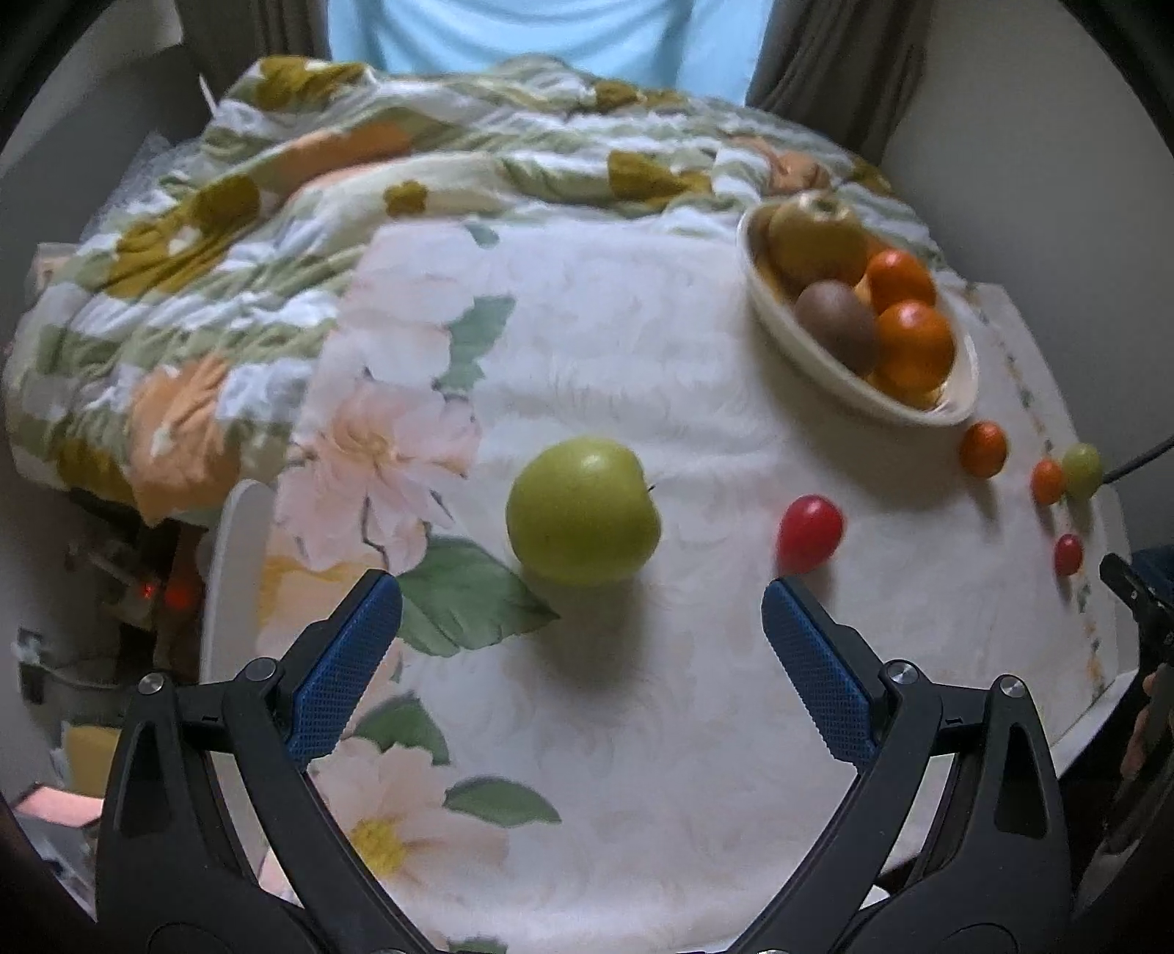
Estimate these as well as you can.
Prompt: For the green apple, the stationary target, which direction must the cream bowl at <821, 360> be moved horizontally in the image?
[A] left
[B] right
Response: A

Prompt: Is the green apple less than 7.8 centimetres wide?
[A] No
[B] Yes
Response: B

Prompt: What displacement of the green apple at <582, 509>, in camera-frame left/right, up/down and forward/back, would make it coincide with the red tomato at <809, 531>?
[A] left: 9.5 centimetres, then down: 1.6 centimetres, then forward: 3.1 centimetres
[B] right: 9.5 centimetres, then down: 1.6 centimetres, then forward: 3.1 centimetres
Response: B

